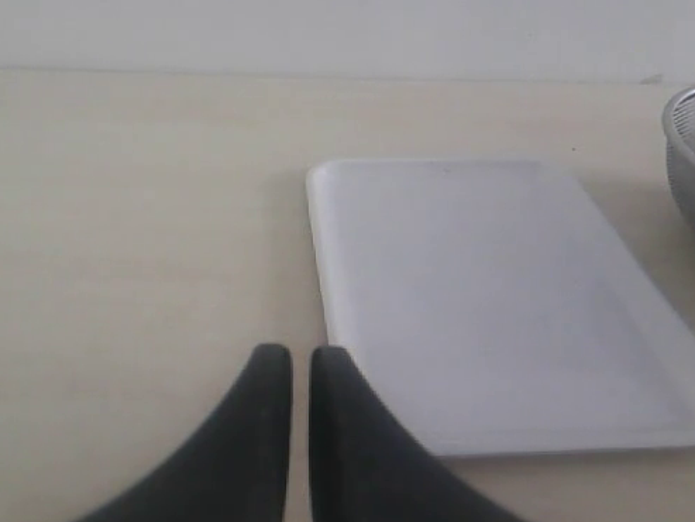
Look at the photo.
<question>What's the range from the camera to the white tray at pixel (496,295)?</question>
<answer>Roughly 16.2 in.</answer>
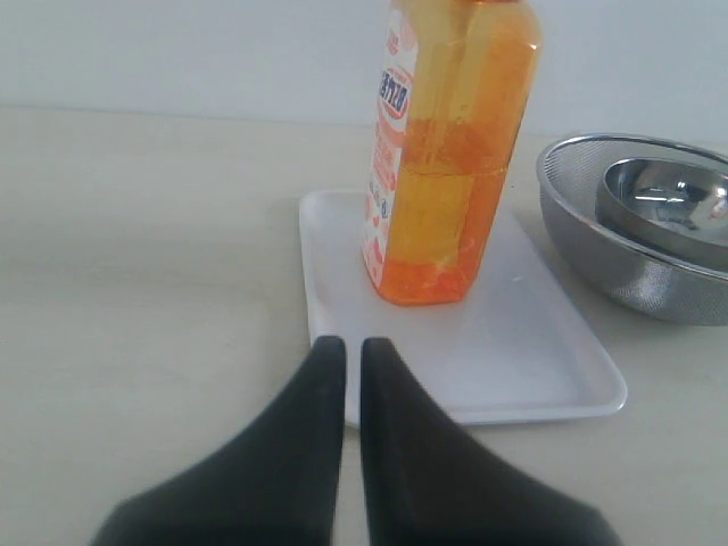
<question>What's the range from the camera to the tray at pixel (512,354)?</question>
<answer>Roughly 14.8 in.</answer>
